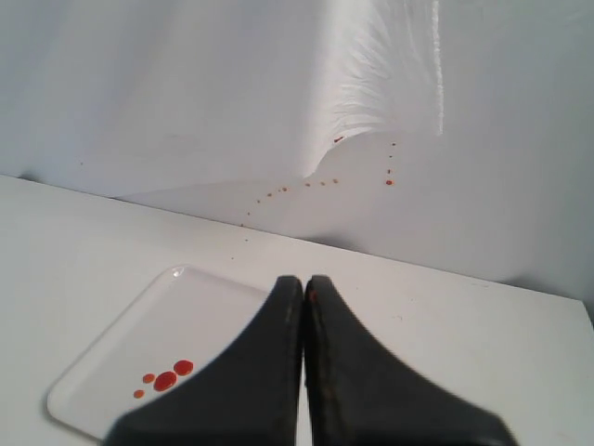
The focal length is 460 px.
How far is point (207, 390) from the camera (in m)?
0.065
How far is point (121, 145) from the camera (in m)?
0.765
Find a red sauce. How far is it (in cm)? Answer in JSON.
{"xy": [165, 379], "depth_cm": 52.9}
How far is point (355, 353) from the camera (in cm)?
7.8
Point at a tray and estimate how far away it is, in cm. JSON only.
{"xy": [187, 308], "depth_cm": 62.9}
